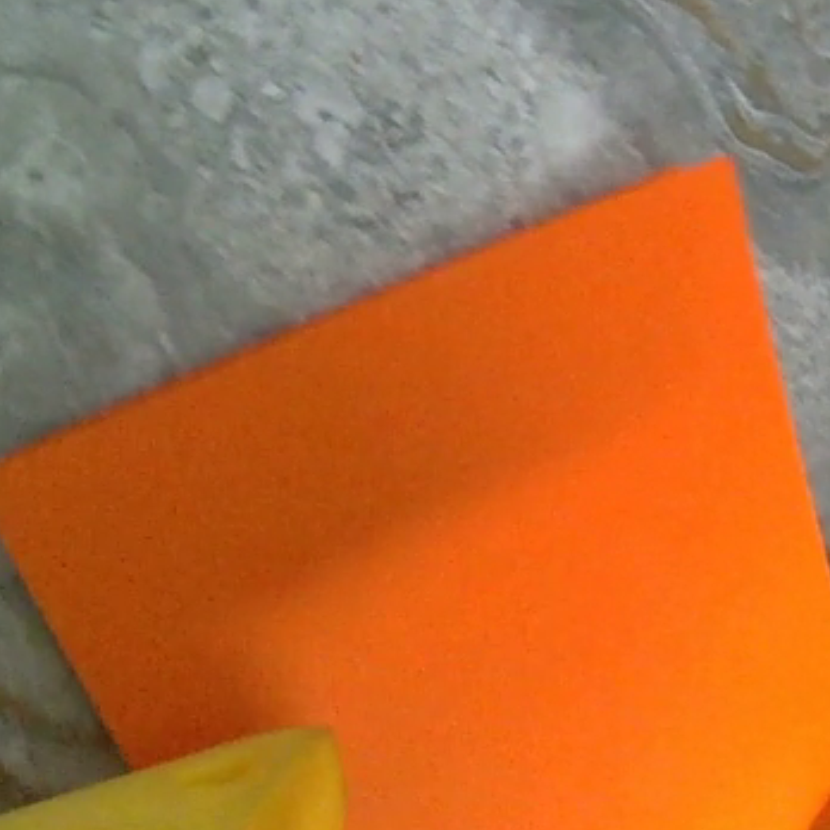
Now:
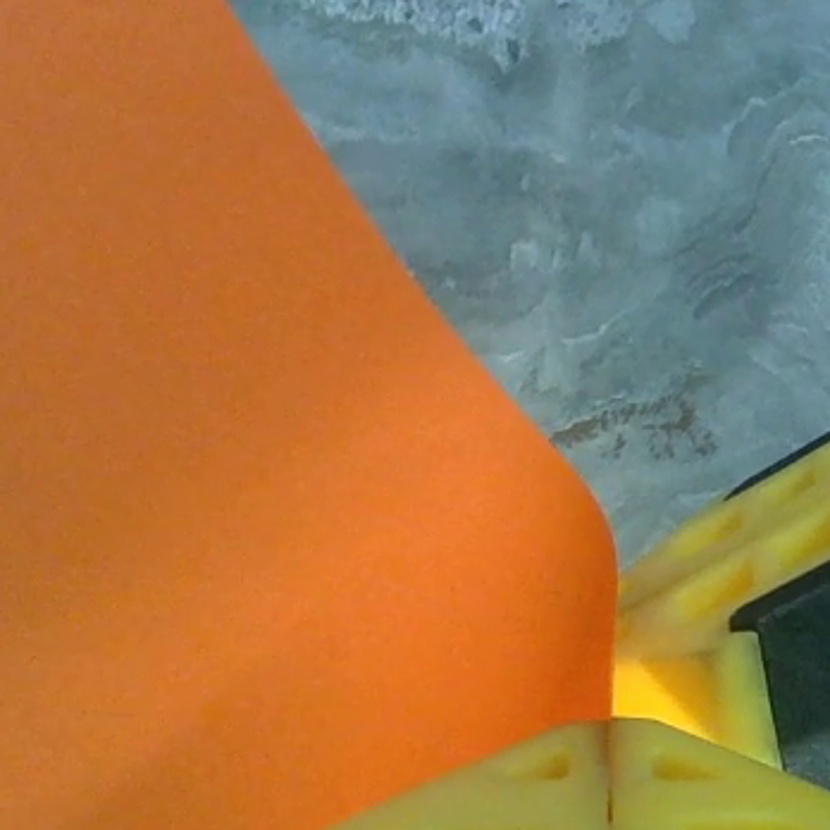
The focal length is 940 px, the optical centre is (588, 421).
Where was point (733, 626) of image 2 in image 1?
moved
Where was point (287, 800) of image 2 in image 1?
out of view
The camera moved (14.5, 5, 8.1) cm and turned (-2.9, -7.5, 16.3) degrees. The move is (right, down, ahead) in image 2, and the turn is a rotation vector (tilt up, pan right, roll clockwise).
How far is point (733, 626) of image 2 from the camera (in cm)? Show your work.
In image 1: it moved, so can't triangulate
Estimated depth ≈ 9.3 cm
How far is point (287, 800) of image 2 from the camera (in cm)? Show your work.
In image 1: out of view, so can't triangulate
Estimated depth ≈ 11.1 cm
